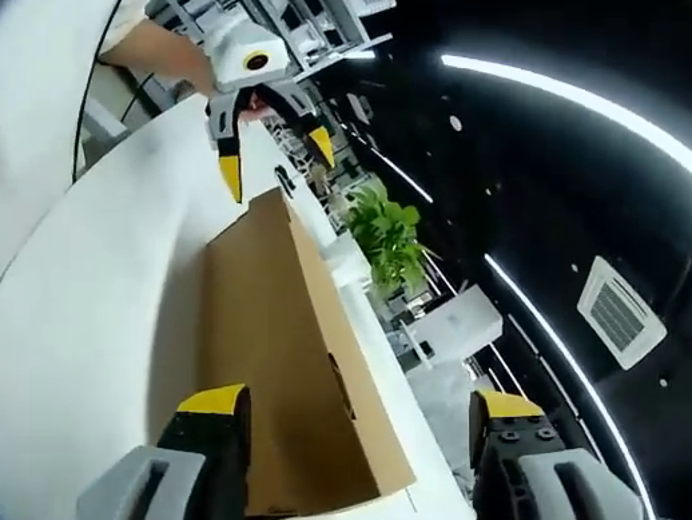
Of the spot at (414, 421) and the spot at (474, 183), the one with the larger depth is the spot at (474, 183).
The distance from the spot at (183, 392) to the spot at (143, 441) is 0.057 meters.
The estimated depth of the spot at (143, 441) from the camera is 0.103 meters.
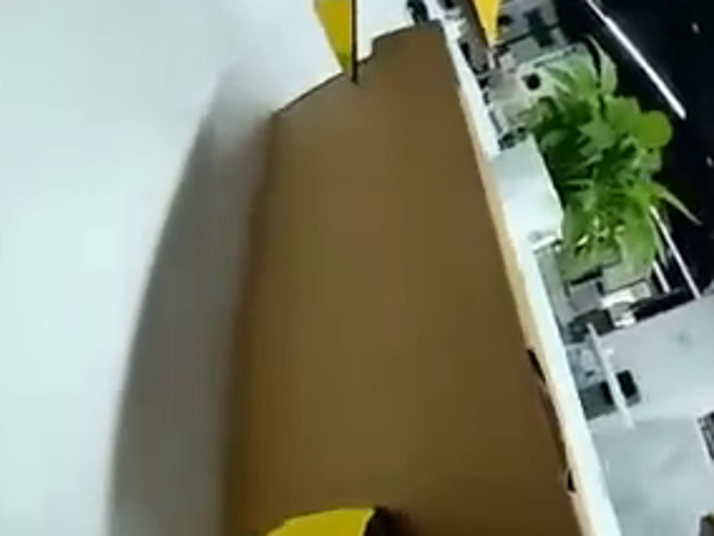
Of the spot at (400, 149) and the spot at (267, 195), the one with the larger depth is the spot at (267, 195).
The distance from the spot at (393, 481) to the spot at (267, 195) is 0.165 meters.
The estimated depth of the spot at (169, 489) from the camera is 0.148 meters.
